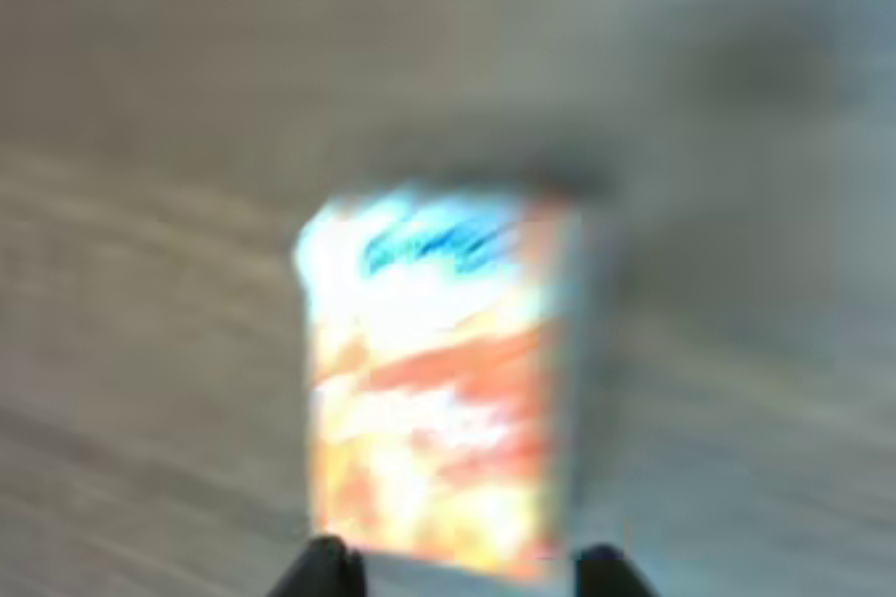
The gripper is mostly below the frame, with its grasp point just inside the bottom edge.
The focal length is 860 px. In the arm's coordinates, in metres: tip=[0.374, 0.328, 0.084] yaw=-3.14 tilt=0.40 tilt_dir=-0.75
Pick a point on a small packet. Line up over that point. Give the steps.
Small packet: at (440, 270)
Spot straight below the gripper: (617, 371)
Error right in the picture ≈ -0.027 m
Error up in the picture ≈ 0.025 m
Picture right, in the arm's axes = (cos(yaw), sin(yaw)) = (cos(-3.14), sin(-3.14)) = (-1.000, -0.002)
Picture up, in the arm's axes = (-sin(yaw), cos(yaw)) = (0.002, -1.000)
Move = error right × picture right + error up × picture up = -0.027 × (-1.000, -0.002) + 0.025 × (0.002, -1.000) = (0.027, -0.025) m
Goal = tip + move = (0.374, 0.328) + (0.027, -0.025) = (0.401, 0.303) m
Length of the move = √(0.027² + (-0.025)²) = 0.037 m
Lined up to begin with (within 0.02 m)? 0.037 ≥ 0.02, so no
